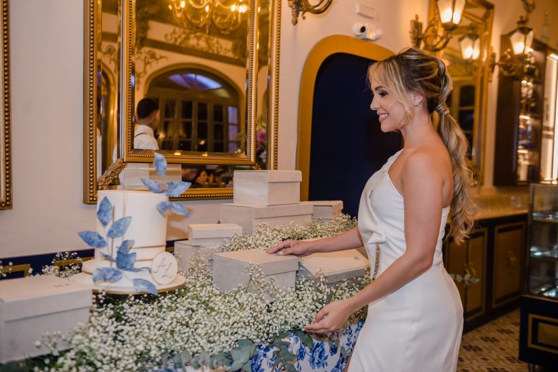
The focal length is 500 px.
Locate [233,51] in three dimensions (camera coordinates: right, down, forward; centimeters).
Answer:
(-26, -76, 284)

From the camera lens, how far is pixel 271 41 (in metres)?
3.05

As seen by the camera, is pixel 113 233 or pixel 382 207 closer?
pixel 113 233

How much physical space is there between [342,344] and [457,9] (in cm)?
318

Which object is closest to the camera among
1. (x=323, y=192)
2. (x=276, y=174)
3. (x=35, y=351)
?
(x=35, y=351)

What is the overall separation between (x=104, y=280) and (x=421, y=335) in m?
1.06

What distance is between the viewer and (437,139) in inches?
71.2

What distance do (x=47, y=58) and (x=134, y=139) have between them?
507 millimetres

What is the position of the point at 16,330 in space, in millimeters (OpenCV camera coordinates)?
(-638, 351, 1221)

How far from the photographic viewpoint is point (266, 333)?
1.66 m

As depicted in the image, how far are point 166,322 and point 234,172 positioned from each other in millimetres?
1121

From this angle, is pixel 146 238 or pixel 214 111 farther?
pixel 214 111

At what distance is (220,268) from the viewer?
1834 mm

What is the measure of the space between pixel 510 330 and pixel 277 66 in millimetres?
3625

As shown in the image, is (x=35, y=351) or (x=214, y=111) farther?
(x=214, y=111)

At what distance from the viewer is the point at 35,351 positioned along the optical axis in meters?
1.25

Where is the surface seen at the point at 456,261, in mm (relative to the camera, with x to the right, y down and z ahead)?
(1585, 675, 4484)

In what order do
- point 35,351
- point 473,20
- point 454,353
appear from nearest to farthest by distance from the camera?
point 35,351, point 454,353, point 473,20

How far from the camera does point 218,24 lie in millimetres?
2744

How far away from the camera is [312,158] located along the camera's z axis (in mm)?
3562

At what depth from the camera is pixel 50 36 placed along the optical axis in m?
2.12

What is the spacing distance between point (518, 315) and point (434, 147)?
14.9 feet

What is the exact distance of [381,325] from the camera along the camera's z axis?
1749 millimetres
